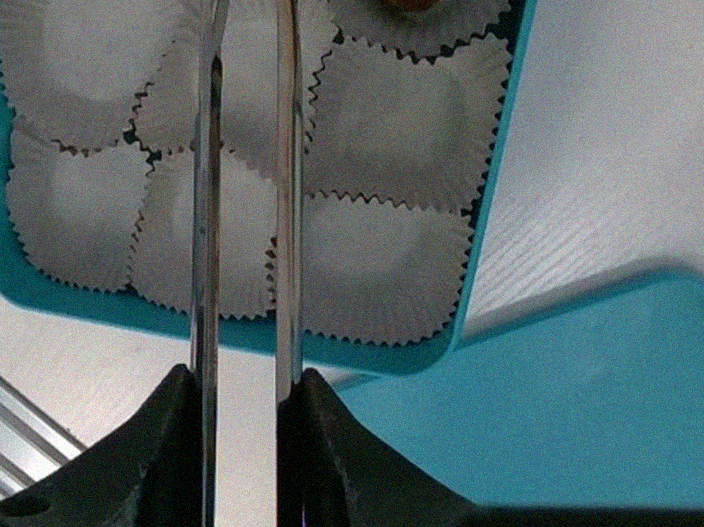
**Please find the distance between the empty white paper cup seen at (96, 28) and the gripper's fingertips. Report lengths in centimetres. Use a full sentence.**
From the end effector fingertips to the empty white paper cup seen at (96, 28) it is 18.1 centimetres.

